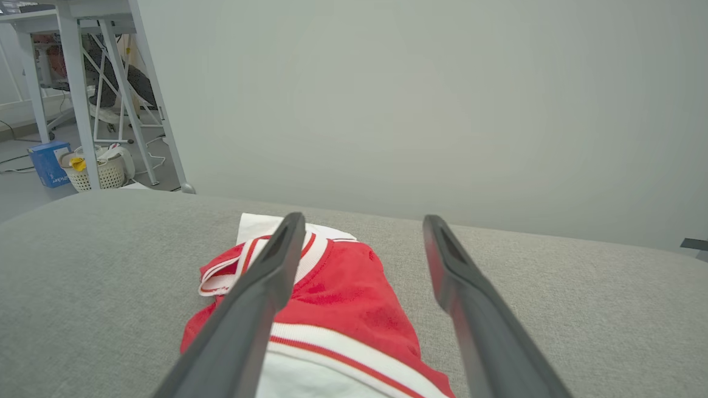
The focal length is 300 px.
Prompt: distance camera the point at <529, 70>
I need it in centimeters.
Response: 43.0 cm.

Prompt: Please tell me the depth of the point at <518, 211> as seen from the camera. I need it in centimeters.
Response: 52.9 cm.

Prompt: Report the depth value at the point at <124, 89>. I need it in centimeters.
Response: 116.1 cm.

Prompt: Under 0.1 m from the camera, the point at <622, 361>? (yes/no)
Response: No.

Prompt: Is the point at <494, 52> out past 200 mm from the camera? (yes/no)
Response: Yes.

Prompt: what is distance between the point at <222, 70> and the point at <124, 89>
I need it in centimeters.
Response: 88.2 cm.

